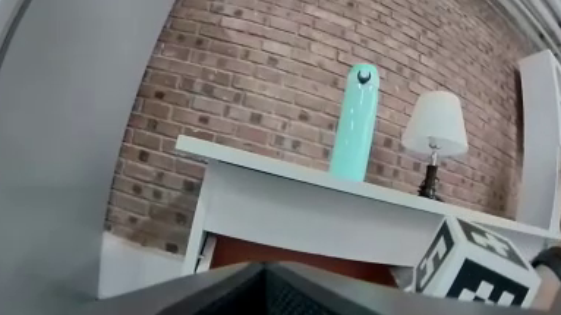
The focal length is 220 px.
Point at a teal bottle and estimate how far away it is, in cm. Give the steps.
Location: (355, 123)
Opposite edges: (339, 118), (374, 125)
Size in pixels = sqrt((374 - 339)^2 + (125 - 118)^2) = 36 px
Real size: about 6.3 cm
Distance from the camera = focal length * real size / size in pixels = 220 * 6.3 / 36 = 38.5 cm
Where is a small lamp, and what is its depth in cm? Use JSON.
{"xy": [435, 129], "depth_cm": 53.1}
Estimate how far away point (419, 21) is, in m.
0.891
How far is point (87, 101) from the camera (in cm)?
43.8
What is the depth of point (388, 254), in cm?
24.5
